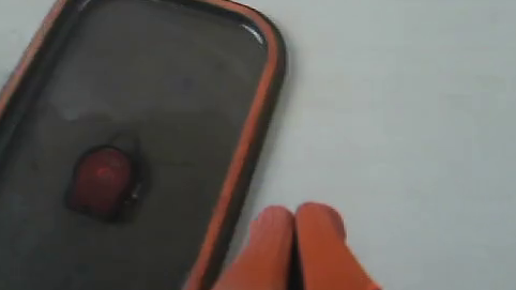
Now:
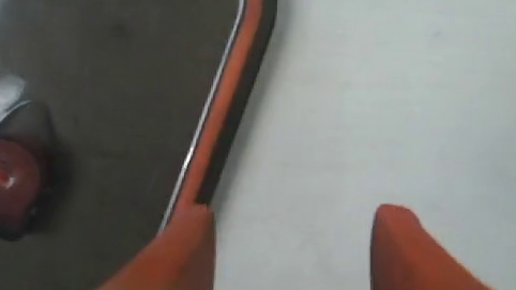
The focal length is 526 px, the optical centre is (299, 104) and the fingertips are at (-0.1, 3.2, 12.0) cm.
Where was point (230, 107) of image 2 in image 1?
[258, 121]
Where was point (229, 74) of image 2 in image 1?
[258, 96]
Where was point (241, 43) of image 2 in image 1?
[265, 77]
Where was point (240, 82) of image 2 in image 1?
[264, 105]
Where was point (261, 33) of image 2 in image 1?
[277, 72]
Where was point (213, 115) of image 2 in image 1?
[248, 126]
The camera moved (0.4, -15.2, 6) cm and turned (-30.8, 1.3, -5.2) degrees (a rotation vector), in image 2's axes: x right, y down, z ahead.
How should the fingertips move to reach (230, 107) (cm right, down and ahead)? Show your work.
Same point in image 1: (258, 121)
Lens distortion: small
Corrected for the turn = (258, 121) rotated by (30.8, -1.3, 5.2) degrees = (252, -192)
Parallax in y = -192 − 107 = -299 px
Pixels from centre = -192 − 104 = -296 px
Depth = (focal length × move down − pixels from centre × move ahead) / parallax = (526 × (-15.2) − (-296) × 6) / (-299) = (-7995.2 − (-1776)) / (-299) = -6219.2 / (-299) = 20.8 cm
Right of the camera = (x − centre x) × depth / focal length = (230 − 299) × 20.8 / 526 = -2.7 cm
Down from the camera = (y − centre y) × depth / focal length = (107 − 104) × 20.8 / 526 = 0.1 cm
From the fingertips = (right, down, depth) − fingertips = (-2.7, 0.1, 20.8) − (-0.1, 3.2, 12.0) = (-2.6, -3.1, 8.8) cm
Would closing now pinch that exact spot? no
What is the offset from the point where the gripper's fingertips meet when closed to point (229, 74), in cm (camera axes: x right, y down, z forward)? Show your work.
Same point in image 1: (258, 96)
Lens distortion: small
Corrected for the turn = (258, 96) rotated by (30.8, -1.3, 5.2) degrees = (253, -226)
Parallax in y = -226 − 74 = -300 px
Pixels from centre = -226 − 104 = -330 px
Depth = (focal length × move down − pixels from centre × move ahead) / parallax = (526 × (-15.2) − (-330) × 6) / (-300) = (-7995.2 − (-1980)) / (-300) = -6015.2 / (-300) = 20.1 cm
Right of the camera = (x − centre x) × depth / focal length = (229 − 299) × 20.1 / 526 = -2.7 cm
Down from the camera = (y − centre y) × depth / focal length = (74 − 104) × 20.1 / 526 = -1.1 cm
From the fingertips = (right, down, depth) − fingertips = (-2.7, -1.1, 20.1) − (-0.1, 3.2, 12.0) = (-2.6, -4.3, 8.1) cm
Would closing now pinch that exact spot? no
